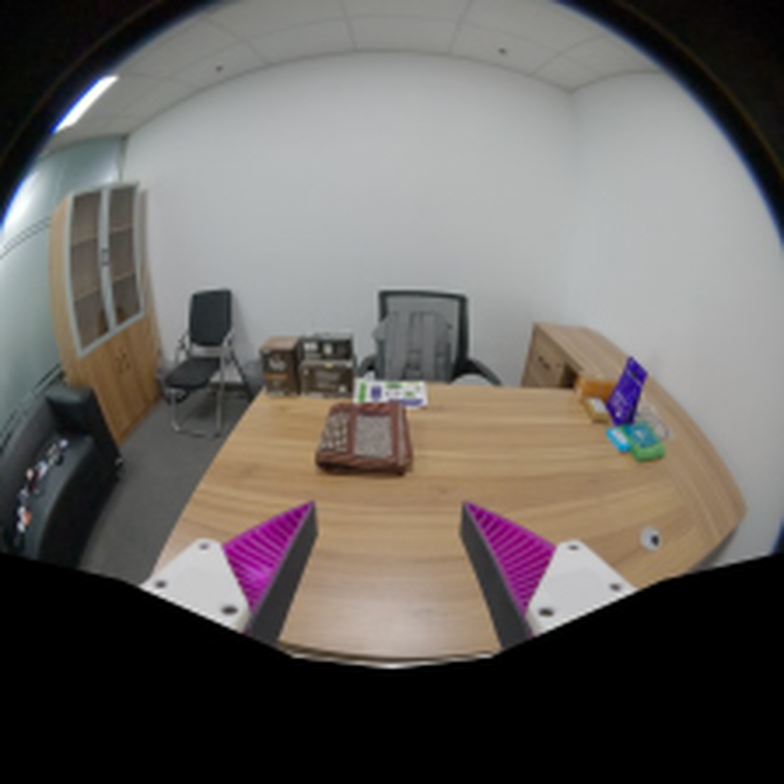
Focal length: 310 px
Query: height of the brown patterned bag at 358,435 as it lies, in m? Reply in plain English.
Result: Its top is 0.052 m up.
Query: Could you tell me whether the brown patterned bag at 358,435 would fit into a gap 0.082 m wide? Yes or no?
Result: no
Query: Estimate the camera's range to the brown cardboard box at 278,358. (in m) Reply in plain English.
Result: Looks like 0.750 m.
